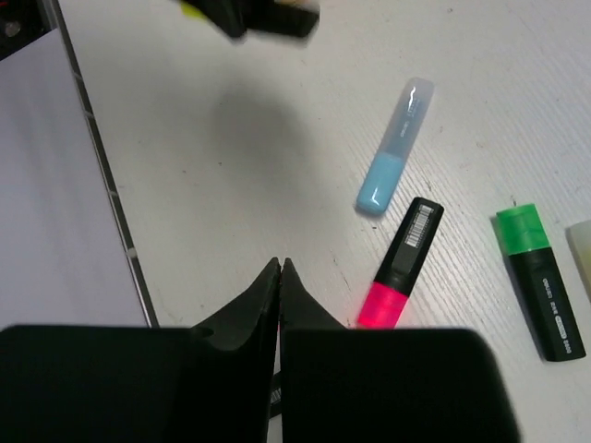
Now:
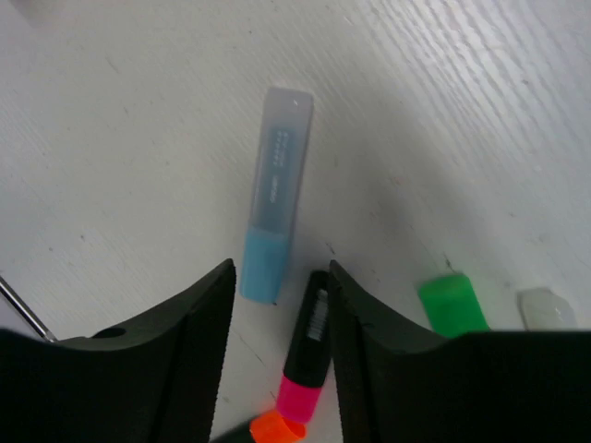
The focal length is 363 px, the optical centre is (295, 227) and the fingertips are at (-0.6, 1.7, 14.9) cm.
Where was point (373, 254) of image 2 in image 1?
[460, 192]
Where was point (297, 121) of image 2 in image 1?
[424, 95]
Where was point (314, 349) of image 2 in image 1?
[409, 254]
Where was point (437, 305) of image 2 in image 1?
[509, 226]
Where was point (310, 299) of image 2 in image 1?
[412, 214]
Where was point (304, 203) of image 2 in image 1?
[413, 153]
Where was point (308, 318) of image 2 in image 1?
[409, 228]
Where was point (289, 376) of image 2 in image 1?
[379, 279]
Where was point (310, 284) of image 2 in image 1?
[412, 206]
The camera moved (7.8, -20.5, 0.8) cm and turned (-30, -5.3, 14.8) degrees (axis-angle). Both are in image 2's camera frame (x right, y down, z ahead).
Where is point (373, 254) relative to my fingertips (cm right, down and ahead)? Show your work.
Match in image 1: (460, 192)
Lens distortion: small
Corrected for the turn = (460, 192) rotated by (30, 5.3, -14.8) degrees = (506, -106)
Parallax in y = -106 - 254 = -360 px
Pixels from centre = -106 - 227 = -333 px
Depth = (focal length × move down - pixels from centre × move ahead) / parallax = (363 × (-20.5) - (-333) × 0.8) / (-360) = (-7441.5 - (-266.4)) / (-360) = -7175.1 / (-360) = 19.9 cm
Right of the camera = (x - centre x) × depth / focal length = (373 - 295) × 19.9 / 363 = 4.3 cm
Down from the camera = (y - centre y) × depth / focal length = (254 - 227) × 19.9 / 363 = 1.5 cm
Offset = (right, down, depth) - fingertips = (4.3, 1.5, 19.9) - (-0.6, 1.7, 14.9) = (4.9, -0.2, 5.0) cm
Between the fingers? no
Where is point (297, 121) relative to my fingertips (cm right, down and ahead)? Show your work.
Match in image 1: (424, 95)
Lens distortion: small
Corrected for the turn = (424, 95) rotated by (30, 5.3, -14.8) degrees = (448, -282)
Parallax in y = -282 - 121 = -403 px
Pixels from centre = -282 - 227 = -509 px
Depth = (focal length × move down - pixels from centre × move ahead) / parallax = (363 × (-20.5) - (-509) × 0.8) / (-403) = (-7441.5 - (-407.2)) / (-403) = -7034.3 / (-403) = 17.5 cm
Right of the camera = (x - centre x) × depth / focal length = (297 - 295) × 17.5 / 363 = 0.1 cm
Down from the camera = (y - centre y) × depth / focal length = (121 - 227) × 17.5 / 363 = -5.1 cm
Offset = (right, down, depth) - fingertips = (0.1, -5.1, 17.5) - (-0.6, 1.7, 14.9) = (0.7, -6.8, 2.6) cm
Between the fingers? no
